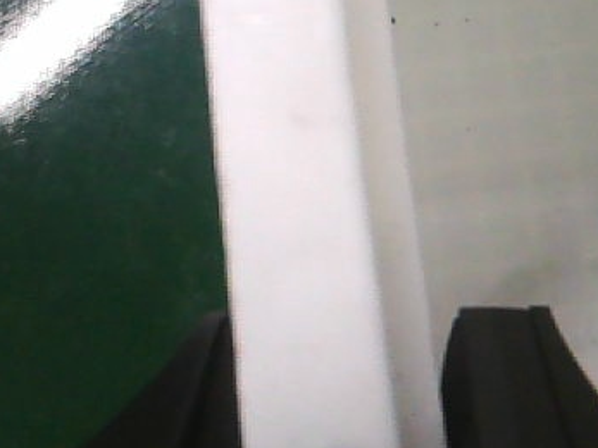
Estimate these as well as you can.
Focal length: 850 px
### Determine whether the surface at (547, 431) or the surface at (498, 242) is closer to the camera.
The surface at (547, 431) is the nearer one.

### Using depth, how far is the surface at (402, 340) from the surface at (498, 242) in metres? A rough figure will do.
0.22 m

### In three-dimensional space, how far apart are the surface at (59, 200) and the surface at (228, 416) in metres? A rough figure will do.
About 0.23 m, straight-line.

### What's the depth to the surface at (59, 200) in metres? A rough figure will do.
It's 0.31 m away.

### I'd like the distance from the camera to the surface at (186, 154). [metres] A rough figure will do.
0.30 m, roughly.

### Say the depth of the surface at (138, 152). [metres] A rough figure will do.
The camera is 0.30 m from the surface at (138, 152).

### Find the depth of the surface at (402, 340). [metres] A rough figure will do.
That's 0.08 m.

